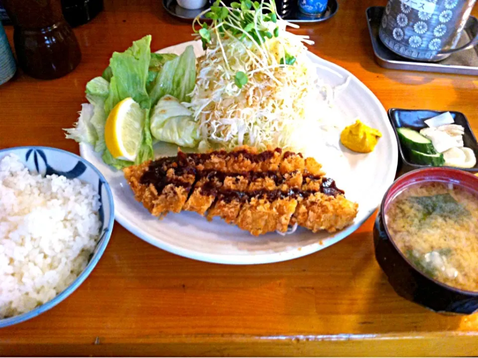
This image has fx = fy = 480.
Query: The green lettuce leaf at (132, 88) is how far from the camera?
Result: ~48.2 cm
Query: More than 80 cm between the camera and the lemon wedge? Return a boolean.
Result: False
Query: I need to know which of the spot at (450, 239) and the spot at (240, 130) is farther from the camera.
Result: The spot at (240, 130)
